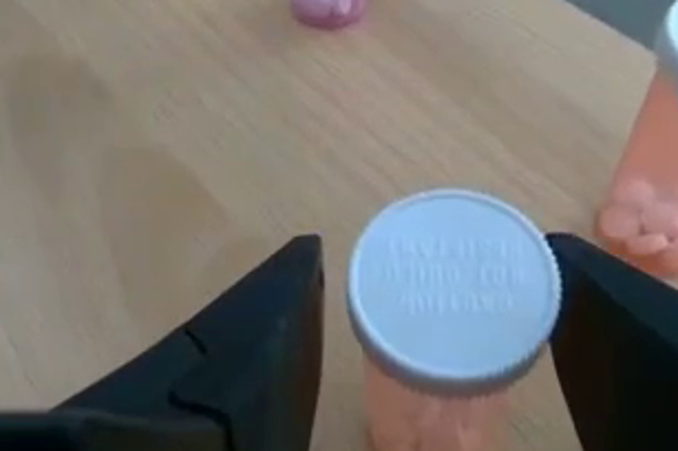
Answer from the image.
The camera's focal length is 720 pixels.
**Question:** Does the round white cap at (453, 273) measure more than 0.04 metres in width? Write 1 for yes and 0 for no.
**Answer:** 0

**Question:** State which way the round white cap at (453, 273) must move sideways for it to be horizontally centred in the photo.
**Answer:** Left.

